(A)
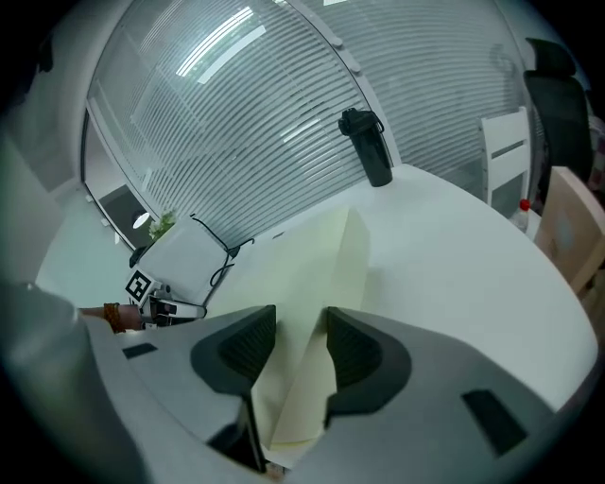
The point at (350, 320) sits 2.9 inches from the camera.
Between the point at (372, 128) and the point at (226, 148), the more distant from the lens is the point at (226, 148).
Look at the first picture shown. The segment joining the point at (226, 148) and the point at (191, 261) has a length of 16.2 inches.
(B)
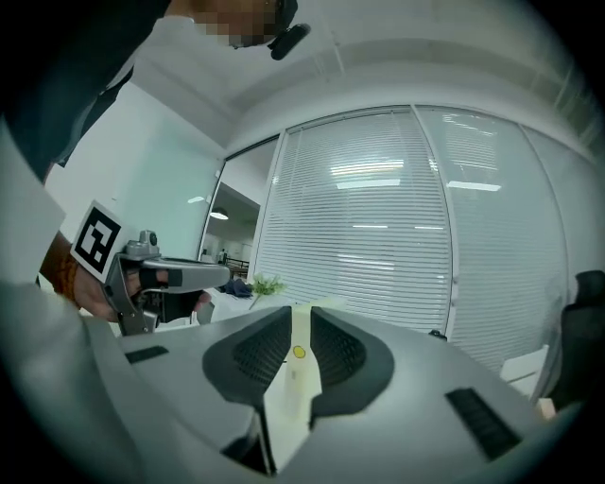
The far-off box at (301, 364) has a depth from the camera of 9.8 inches.
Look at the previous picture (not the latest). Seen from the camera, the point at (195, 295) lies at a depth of 14.7 inches.
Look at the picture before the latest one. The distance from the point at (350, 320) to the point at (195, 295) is 19.6 inches.
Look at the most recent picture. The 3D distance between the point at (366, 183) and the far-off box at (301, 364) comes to 32.8 inches.
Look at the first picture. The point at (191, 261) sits 15.5 inches from the camera.
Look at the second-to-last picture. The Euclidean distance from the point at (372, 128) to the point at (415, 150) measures 9.7 inches.
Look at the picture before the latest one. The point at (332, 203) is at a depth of 18.2 inches.
